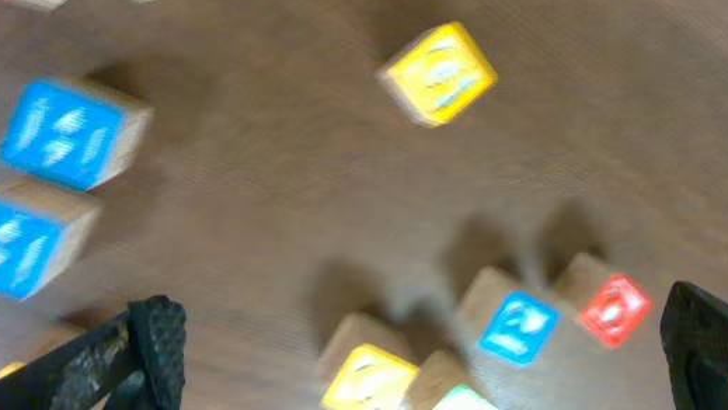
Operator: Sideways move to line up with the cube at pixel (438, 75), please. Measure in inches. Format: JSON Use signs: + is right.
Robot: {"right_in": 0.5}
Operator: What's the depth of the cube at pixel (438, 75) in this frame in inches? Format: JSON
Robot: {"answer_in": 7.2}
